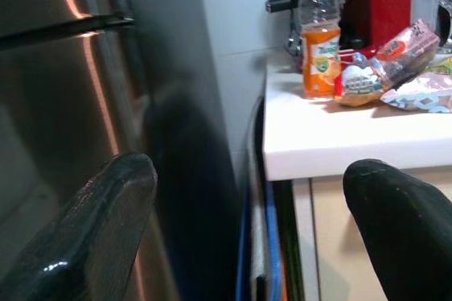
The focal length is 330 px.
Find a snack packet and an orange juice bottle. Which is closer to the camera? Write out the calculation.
Snack packet: at (449, 86), depth ≈ 34.5 cm
Orange juice bottle: at (318, 10), depth ≈ 44.4 cm
Compare the depths: 34.5 < 44.4
Answer: snack packet
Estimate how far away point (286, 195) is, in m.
0.386
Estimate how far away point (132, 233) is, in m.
0.083
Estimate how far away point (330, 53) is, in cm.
45.6
